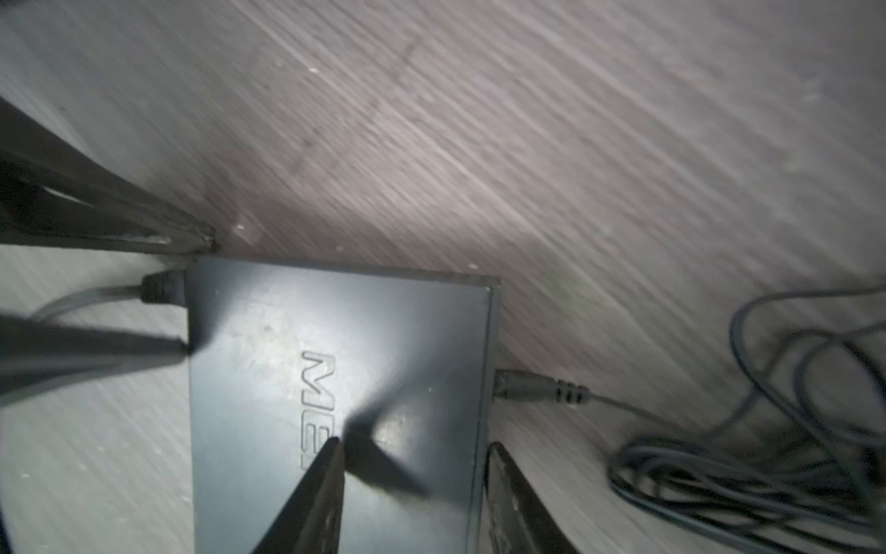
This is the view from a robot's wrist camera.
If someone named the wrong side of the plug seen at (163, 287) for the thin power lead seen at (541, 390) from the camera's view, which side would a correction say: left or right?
Right
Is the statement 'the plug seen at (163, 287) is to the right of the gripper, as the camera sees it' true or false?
False
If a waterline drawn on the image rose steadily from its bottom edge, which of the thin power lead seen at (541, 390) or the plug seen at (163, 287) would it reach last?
The plug
